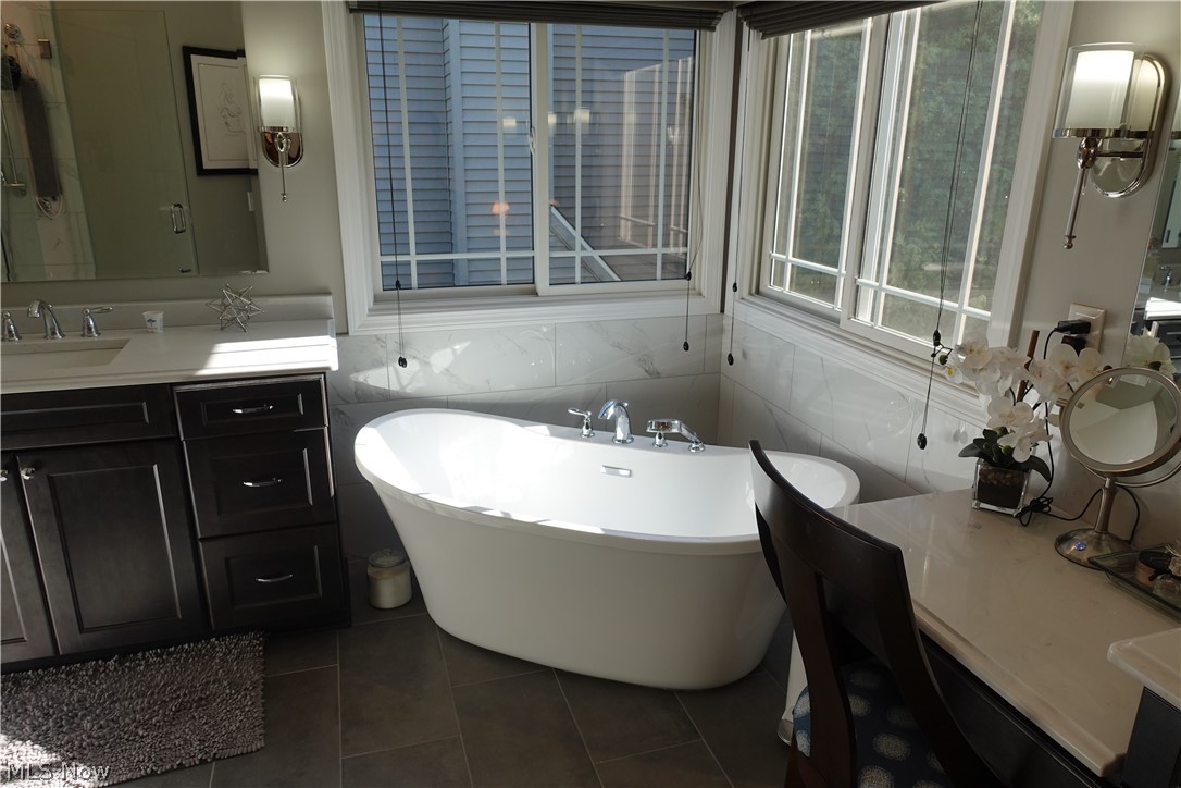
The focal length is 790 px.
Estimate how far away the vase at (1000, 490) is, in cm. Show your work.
Endpoints: (973, 481), (1026, 492)
Actual size ≈ 11.3 cm
Size in the image = √((1026 − 973)² + (492 − 481)²) = 54 px
Depth = focal length × actual size / size in the image = 790 × 11.3 / 54 = 165.3 cm
